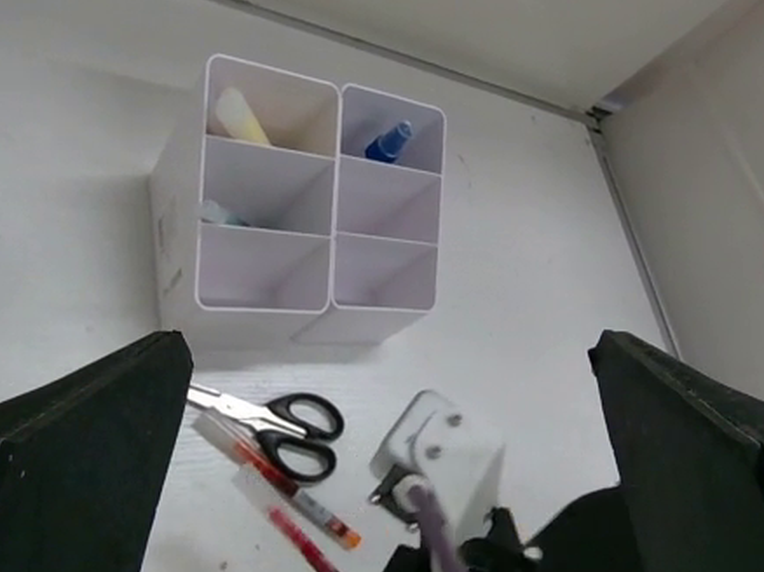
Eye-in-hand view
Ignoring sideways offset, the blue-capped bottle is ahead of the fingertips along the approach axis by 314 millimeters.
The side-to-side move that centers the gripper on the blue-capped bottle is 16 millimeters left.
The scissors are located 356 millimeters from the end effector's fingertips.
